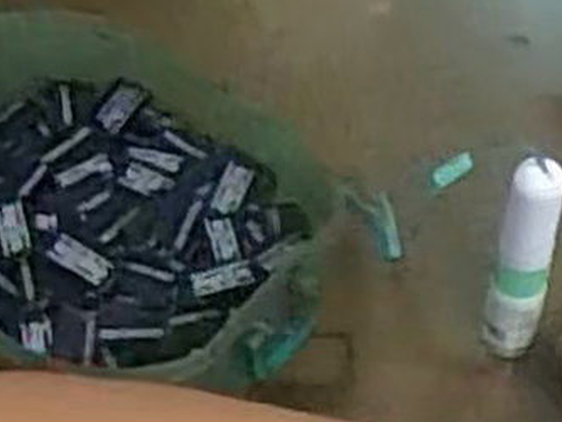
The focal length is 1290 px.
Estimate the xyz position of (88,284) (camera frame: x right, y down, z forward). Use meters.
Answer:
(-0.064, 0.025, 0.437)

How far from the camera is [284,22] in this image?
80.0 cm

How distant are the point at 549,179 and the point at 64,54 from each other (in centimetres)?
20.4

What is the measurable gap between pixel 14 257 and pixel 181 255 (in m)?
0.055

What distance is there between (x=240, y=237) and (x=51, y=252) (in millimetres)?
64

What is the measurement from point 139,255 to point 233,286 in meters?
0.035

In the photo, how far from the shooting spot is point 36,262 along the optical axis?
43.7cm

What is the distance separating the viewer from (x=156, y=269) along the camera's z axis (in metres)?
0.441

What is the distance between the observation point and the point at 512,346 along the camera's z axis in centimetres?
43.2

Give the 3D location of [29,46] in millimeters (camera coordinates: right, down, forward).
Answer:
(-93, -61, 490)

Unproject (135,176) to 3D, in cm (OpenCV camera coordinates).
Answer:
(-5.1, -1.2, 46.5)

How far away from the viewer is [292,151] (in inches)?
19.40

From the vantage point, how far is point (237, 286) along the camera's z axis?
0.434 meters

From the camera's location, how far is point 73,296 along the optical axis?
17.16 inches

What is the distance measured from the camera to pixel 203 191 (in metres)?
0.463

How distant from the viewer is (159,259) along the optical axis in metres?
0.442
